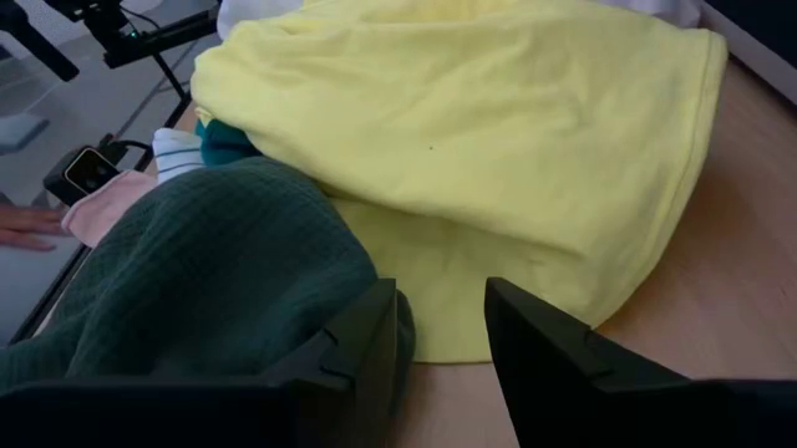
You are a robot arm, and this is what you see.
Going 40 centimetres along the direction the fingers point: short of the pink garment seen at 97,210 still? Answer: no
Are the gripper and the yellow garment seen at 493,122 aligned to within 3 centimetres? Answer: no
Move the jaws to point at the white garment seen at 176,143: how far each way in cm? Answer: left: 19.5 centimetres, up: 0.4 centimetres
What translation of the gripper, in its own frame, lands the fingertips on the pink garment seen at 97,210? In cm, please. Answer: left: 27.7 centimetres, down: 5.4 centimetres, forward: 23.4 centimetres
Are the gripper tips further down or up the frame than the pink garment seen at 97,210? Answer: down
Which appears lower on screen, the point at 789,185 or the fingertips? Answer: the fingertips
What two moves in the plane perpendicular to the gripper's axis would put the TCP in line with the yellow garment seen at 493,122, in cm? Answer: right: 3.5 centimetres, up: 3.4 centimetres
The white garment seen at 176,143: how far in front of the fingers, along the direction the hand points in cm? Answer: approximately 23.2 centimetres
